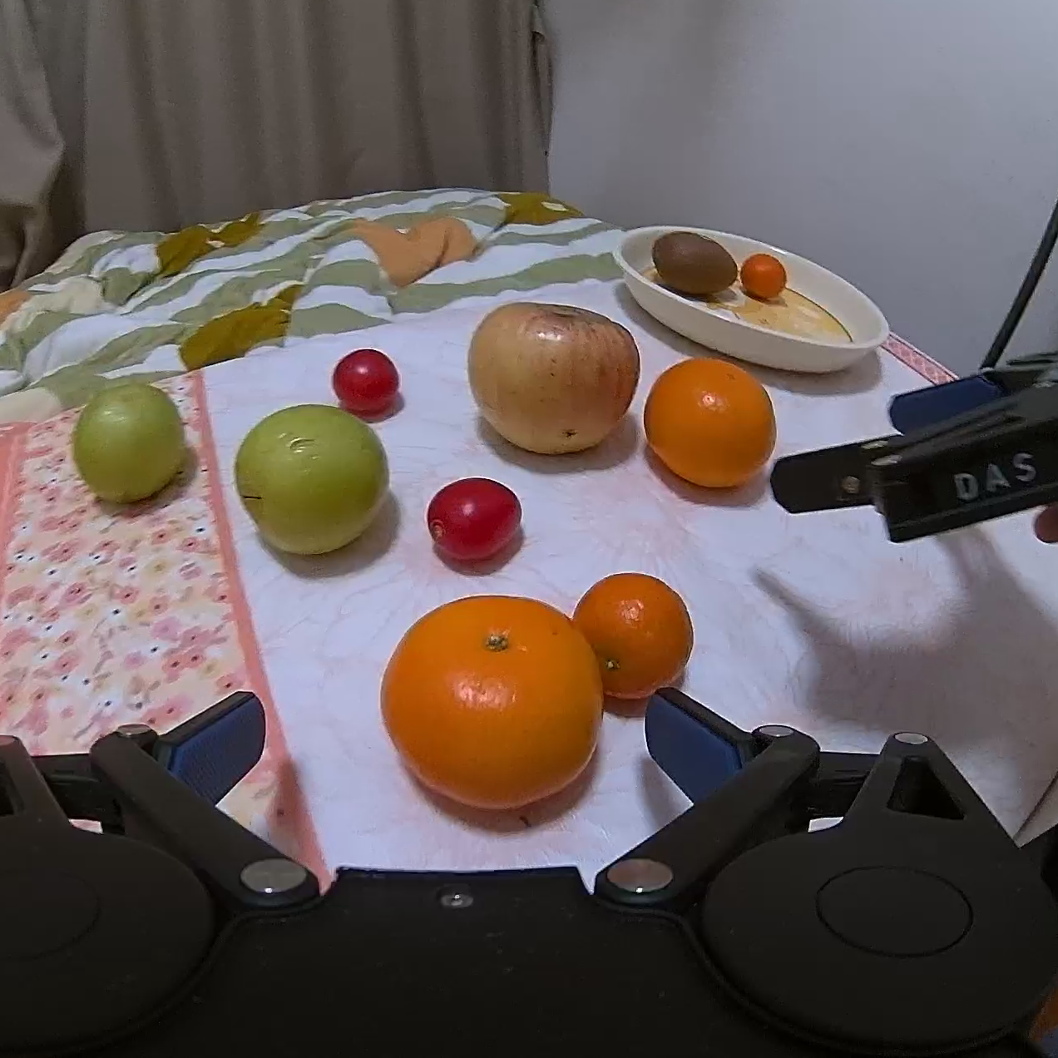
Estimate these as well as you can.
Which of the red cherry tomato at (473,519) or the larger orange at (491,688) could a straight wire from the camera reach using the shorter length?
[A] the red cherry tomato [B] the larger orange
B
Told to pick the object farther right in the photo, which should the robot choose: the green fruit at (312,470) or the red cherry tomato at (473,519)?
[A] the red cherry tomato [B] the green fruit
A
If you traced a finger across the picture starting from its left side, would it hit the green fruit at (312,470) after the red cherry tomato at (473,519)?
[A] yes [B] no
B
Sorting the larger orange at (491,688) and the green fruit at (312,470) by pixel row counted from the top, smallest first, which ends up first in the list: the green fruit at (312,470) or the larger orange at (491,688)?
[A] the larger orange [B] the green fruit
B
